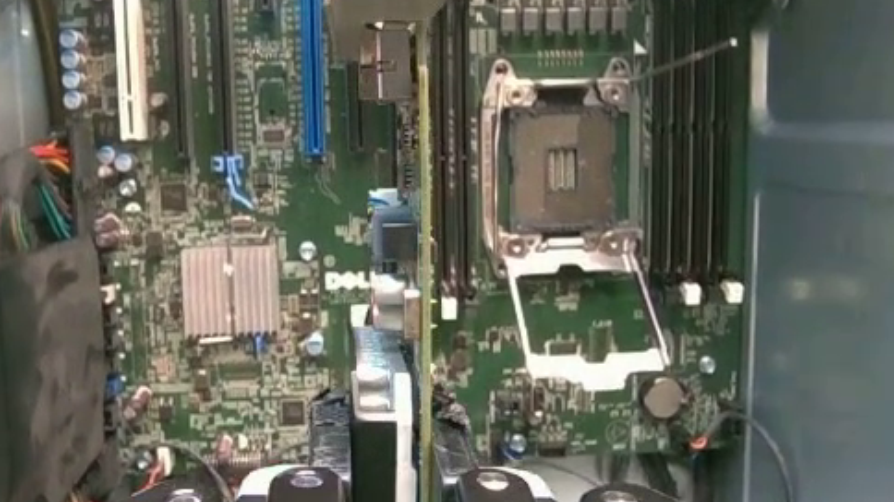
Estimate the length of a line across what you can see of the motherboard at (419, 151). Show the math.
Real size: about 30.6 cm
Edges: (97, 183), (745, 119)
Size in the image = sqrt((745 - 97)^2 + (183 - 119)^2) = 651 px
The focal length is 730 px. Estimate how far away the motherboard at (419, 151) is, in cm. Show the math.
Depth = focal length * real size / size in the image = 730 * 30.6 / 651 = 34.3 cm
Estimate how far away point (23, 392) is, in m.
0.24
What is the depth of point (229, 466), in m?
0.35
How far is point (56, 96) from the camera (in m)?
0.33
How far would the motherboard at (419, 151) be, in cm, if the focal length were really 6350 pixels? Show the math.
Depth = focal length * real size / size in the image = 6350 * 30.6 / 651 = 298.5 cm
